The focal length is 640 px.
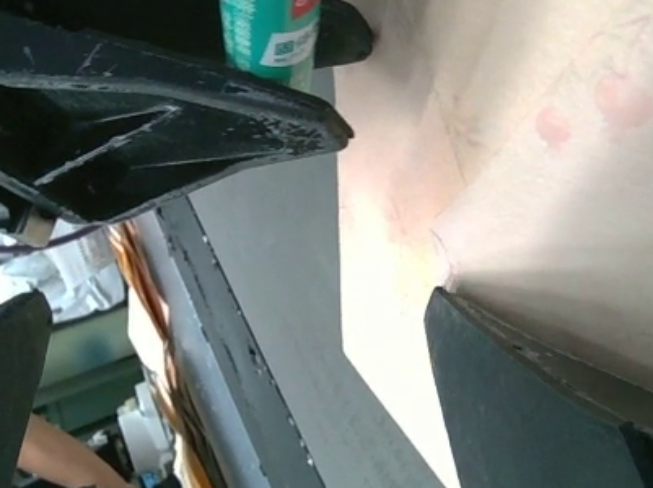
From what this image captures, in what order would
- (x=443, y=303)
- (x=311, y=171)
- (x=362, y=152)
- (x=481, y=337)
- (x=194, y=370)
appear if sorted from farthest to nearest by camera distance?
(x=194, y=370)
(x=311, y=171)
(x=362, y=152)
(x=443, y=303)
(x=481, y=337)

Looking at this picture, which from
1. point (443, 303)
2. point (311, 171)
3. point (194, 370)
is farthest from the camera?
point (194, 370)

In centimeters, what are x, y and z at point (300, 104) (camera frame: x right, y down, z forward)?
(-0.5, -2.8, 12.9)

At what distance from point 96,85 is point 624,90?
9.4cm

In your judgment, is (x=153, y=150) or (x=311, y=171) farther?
(x=311, y=171)

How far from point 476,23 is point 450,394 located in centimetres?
7.5

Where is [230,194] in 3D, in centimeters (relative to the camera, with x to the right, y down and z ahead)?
(-4.9, -2.5, 31.9)

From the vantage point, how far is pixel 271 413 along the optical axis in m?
0.381

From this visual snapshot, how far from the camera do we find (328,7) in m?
0.139

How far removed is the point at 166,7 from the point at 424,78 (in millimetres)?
61

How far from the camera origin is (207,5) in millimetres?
140

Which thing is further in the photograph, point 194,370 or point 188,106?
point 194,370

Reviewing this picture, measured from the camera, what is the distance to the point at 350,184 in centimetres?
18.5

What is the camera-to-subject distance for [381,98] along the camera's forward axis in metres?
0.155

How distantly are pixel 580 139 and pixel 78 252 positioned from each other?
98.9cm

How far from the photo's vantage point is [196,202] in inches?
15.81

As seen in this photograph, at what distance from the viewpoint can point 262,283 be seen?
1.041ft

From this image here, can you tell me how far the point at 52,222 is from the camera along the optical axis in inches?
6.72

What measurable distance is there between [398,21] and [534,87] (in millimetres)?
41

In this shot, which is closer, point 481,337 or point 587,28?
point 587,28

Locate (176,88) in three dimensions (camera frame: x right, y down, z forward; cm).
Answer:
(-3.0, -3.2, 12.6)

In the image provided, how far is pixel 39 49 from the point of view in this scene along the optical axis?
121mm

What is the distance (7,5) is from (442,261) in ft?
0.400
